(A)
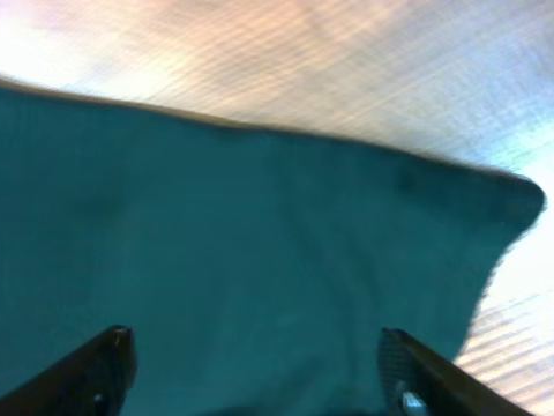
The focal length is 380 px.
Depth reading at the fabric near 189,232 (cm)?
around 20.3 cm
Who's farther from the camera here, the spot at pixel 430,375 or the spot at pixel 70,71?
the spot at pixel 70,71
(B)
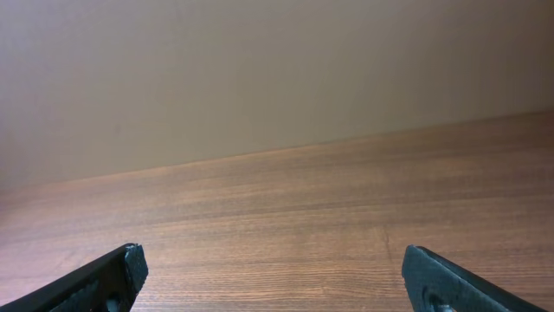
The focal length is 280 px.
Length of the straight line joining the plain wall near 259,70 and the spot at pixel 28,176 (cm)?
around 70.8 cm
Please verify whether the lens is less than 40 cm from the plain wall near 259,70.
no
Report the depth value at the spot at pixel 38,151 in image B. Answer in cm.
around 71.6 cm
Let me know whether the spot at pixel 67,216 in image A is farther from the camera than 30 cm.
no
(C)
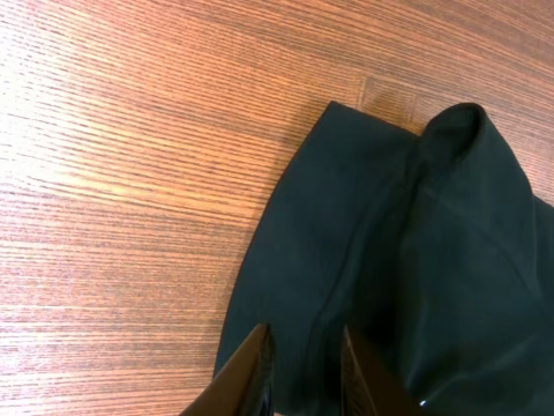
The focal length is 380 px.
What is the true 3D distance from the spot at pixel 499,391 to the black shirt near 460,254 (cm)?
around 12.6 cm
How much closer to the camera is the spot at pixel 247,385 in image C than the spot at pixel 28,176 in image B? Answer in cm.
68.9 cm
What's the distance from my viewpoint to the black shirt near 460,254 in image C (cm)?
around 24.5 cm
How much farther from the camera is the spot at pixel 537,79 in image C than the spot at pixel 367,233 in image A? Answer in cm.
5.0 cm
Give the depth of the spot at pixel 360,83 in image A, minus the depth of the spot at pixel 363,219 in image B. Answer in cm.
-19.2 cm
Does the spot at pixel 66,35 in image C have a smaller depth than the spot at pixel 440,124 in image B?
yes
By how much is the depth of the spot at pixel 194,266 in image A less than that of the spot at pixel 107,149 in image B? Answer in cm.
47.7 cm
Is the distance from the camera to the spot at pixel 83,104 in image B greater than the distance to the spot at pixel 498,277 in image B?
yes
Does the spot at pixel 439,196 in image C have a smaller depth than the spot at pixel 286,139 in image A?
no
